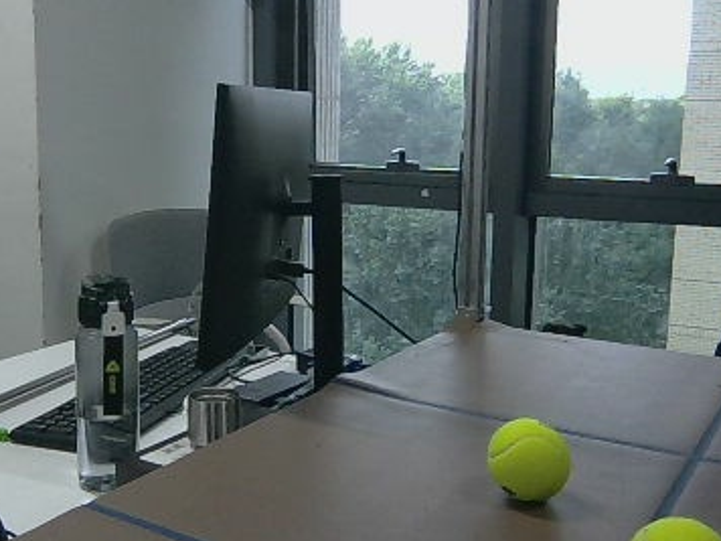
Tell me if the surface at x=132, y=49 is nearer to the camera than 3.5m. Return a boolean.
true
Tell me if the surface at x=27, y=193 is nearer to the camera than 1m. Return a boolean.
false
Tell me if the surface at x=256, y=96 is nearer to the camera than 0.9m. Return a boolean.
false
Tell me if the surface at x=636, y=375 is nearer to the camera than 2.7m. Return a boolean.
true
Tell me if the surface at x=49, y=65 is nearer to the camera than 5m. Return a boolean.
true
